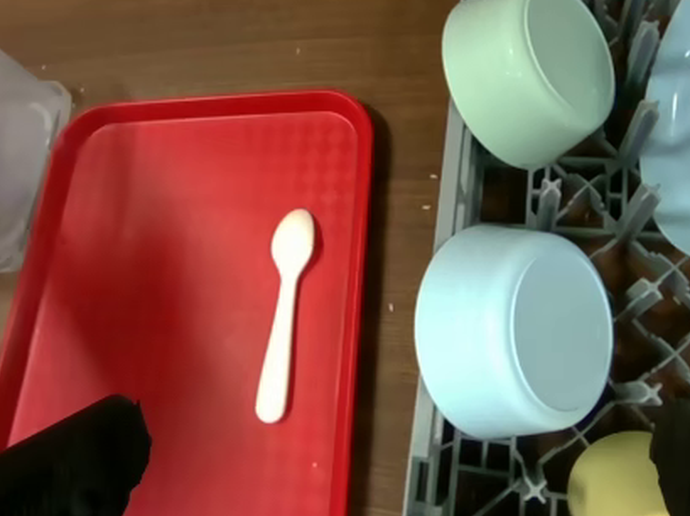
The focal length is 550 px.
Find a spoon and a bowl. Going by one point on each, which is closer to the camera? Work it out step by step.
Spoon: pixel (294, 233), depth: about 41.4 cm
Bowl: pixel (512, 299), depth: about 25.4 cm
Depths: 25.4 < 41.4
Closer: bowl
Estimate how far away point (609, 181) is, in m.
0.376
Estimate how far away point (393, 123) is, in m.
0.441
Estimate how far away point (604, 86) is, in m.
0.329
